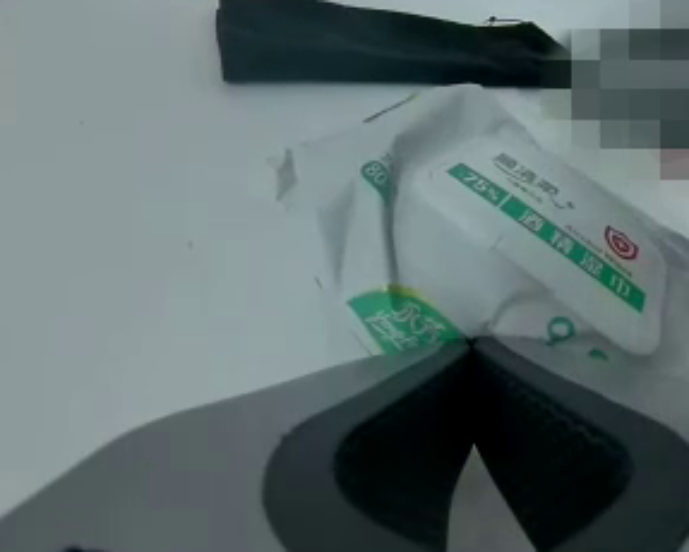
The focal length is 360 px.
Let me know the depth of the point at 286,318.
roughly 14.0 cm

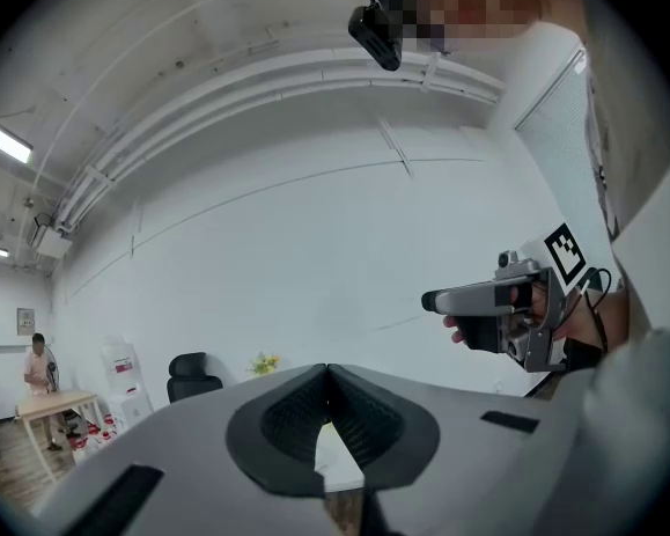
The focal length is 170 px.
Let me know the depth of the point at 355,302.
roughly 94.3 cm

